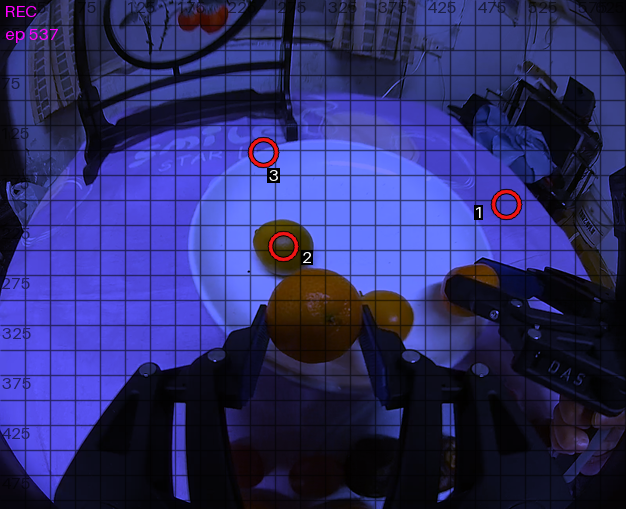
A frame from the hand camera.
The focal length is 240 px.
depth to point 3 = 9.1 in
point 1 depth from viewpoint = 10.9 in
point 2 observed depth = 6.0 in
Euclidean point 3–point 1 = 13.9 in
